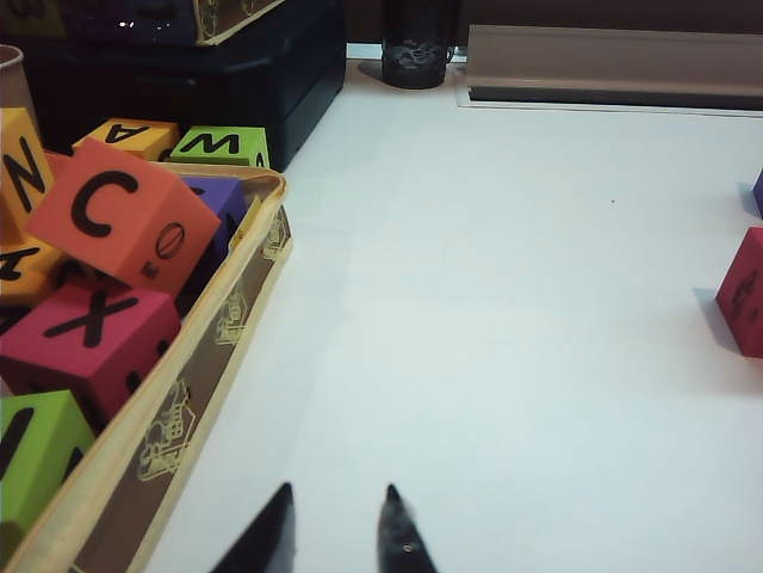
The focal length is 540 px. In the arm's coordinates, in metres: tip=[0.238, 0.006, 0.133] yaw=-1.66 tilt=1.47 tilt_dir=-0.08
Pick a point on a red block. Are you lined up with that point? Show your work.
Red block: at (91, 343)
Going straight down, the gripper lands: below the image
Offset right in the image ≈ -0.110 m
Offset up in the image ≈ 0.103 m
Image right, in the arm's axes = (cos(yaw), sin(yaw)) = (cos(-1.66), sin(-1.66)) = (-0.089, -0.996)
Image up, in the arm's axes = (-sin(yaw), cos(yaw)) = (0.996, -0.089)
Move = offset right × image right + offset up × image up = -0.110 × (-0.089, -0.996) + 0.103 × (0.996, -0.089) = (0.112, 0.100) m
Target = tip + move = (0.238, 0.006) + (0.112, 0.100) = (0.350, 0.106) m
Length of the move = √(0.112² + 0.100²) = 0.150 m
Lined up (within 0.02 m)? 0.150 ≥ 0.02, so no
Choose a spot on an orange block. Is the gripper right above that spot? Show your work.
Orange block: at (115, 211)
Going straight down, the gripper lands: below the image
Offset right in the image ≈ -0.112 m
Offset up in the image ≈ 0.151 m
Image right, in the arm's axes = (cos(yaw), sin(yaw)) = (cos(-1.66), sin(-1.66)) = (-0.089, -0.996)
Image up, in the arm's axes = (-sin(yaw), cos(yaw)) = (0.996, -0.089)
Move = offset right × image right + offset up × image up = -0.112 × (-0.089, -0.996) + 0.151 × (0.996, -0.089) = (0.160, 0.098) m
Target = tip + move = (0.238, 0.006) + (0.160, 0.098) = (0.398, 0.104) m
Length of the move = √(0.160² + 0.098²) = 0.188 m
Lined up (within 0.02 m)? 0.188 ≥ 0.02, so no
